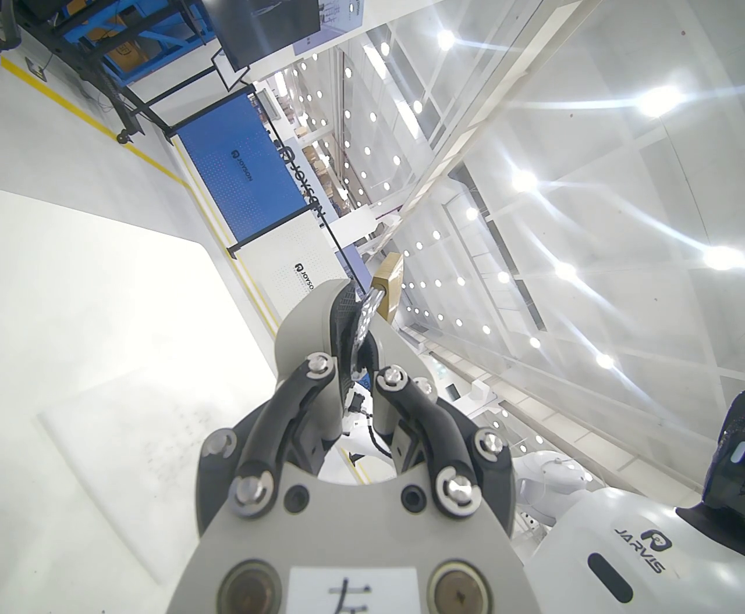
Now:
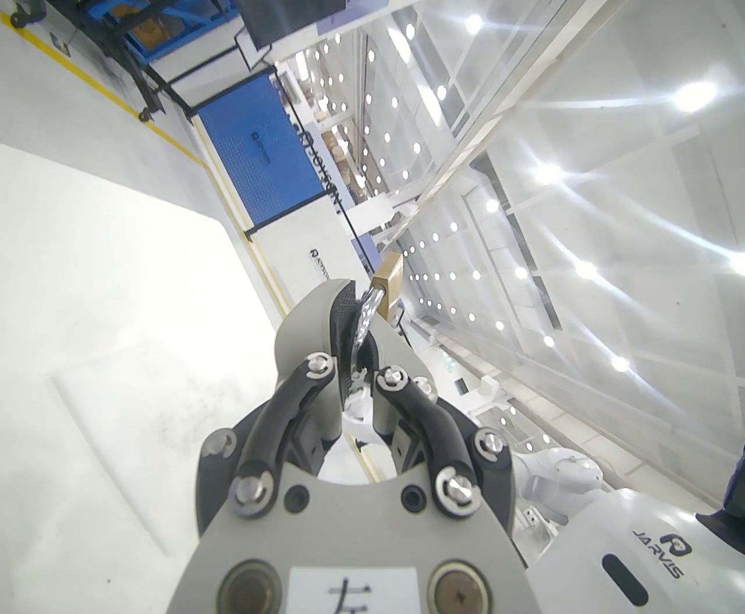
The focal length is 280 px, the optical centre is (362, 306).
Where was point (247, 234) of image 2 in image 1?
[230, 250]
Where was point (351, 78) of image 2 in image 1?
[330, 94]
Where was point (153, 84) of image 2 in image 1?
[131, 106]
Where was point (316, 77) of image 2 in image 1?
[295, 94]
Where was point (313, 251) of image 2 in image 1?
[298, 265]
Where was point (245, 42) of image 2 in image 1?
[223, 63]
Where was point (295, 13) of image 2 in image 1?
[274, 34]
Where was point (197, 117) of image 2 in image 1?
[176, 137]
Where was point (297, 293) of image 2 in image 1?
[283, 307]
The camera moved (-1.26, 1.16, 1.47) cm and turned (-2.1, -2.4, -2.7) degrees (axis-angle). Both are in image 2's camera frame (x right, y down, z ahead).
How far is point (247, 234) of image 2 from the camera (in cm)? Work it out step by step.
In image 1: (230, 250)
Lens distortion: small
Without the rotation = (230, 250) rotated by (2.1, 2.4, 2.7) degrees = (246, 235)
Shift in x = 246 − 247 = -1 px, too small to triangulate
Estimated depth ≈ 313.7 cm
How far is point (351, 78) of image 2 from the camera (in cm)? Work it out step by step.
In image 1: (330, 94)
Lens distortion: too large to triangulate
Estimated depth ≈ 693.5 cm
